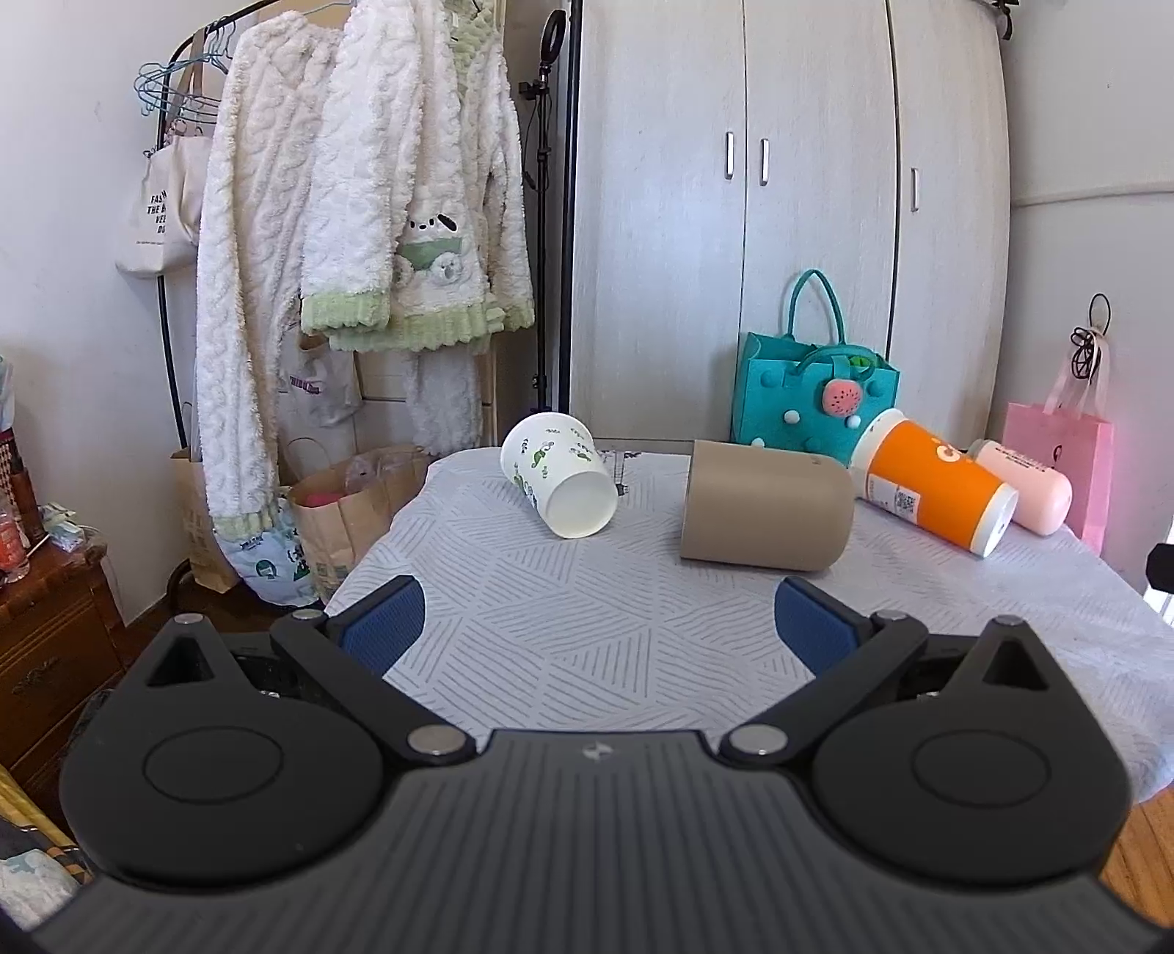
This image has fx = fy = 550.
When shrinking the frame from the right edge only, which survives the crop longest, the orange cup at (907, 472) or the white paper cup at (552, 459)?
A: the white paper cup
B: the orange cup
A
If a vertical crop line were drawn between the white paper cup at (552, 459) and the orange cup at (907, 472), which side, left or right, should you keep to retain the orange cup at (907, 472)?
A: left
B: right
B
